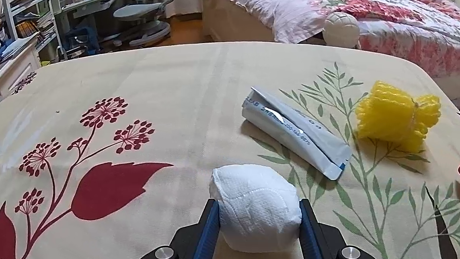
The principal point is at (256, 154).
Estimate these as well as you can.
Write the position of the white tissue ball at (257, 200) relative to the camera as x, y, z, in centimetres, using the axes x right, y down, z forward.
(-0.1, 2.4, 10.8)
